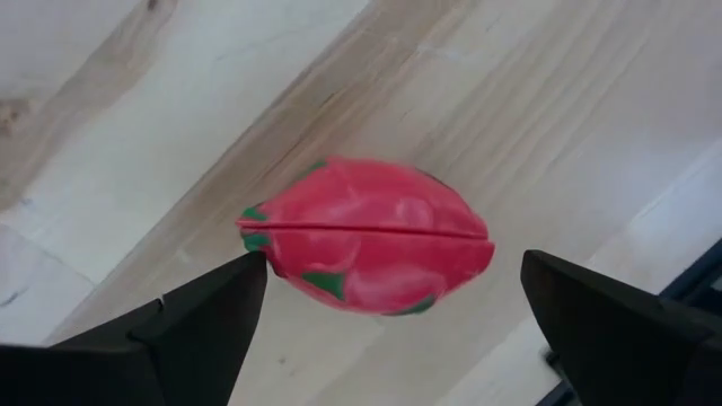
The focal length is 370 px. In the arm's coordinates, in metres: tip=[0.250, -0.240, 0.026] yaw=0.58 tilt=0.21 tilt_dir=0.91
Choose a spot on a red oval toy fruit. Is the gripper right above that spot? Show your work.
Red oval toy fruit: at (346, 248)
Where the gripper would land: (374, 233)
Offset right in the picture: about -0.018 m
Offset up in the picture: about 0.013 m, after correcting for the viewing angle (in raw pixels, the point is below the landing spot)
Picture right, in the arm's axes = (cos(yaw), sin(yaw)) = (cos(0.58), sin(0.58)) = (0.836, 0.548)
Picture up, in the arm's axes = (-sin(yaw), cos(yaw)) = (-0.548, 0.836)
Move = offset right * picture right + offset up * picture up = -0.018 * (0.836, 0.548) + 0.013 * (-0.548, 0.836) = (-0.022, 0.001) m
Target = tip + move = (0.250, -0.240) + (-0.022, 0.001) = (0.228, -0.239) m
Length of the move = sqrt((-0.022)^2 + 0.001^2) = 0.022 m
Lined up (within 0.02 m)? 0.022 >= 0.02, so no
